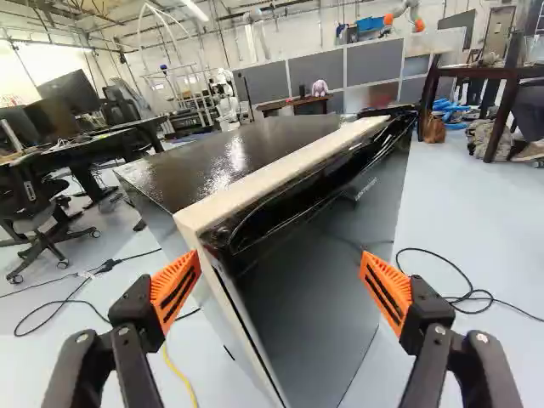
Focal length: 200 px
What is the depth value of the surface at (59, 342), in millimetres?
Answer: ~1004 millimetres
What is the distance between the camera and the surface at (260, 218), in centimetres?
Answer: ~18.2 centimetres
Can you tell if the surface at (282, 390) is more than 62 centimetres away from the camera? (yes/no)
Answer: no
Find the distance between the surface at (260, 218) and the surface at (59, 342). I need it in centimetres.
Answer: ~155.0 centimetres
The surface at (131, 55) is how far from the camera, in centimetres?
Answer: ~529.9 centimetres
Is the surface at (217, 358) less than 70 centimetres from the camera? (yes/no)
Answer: no
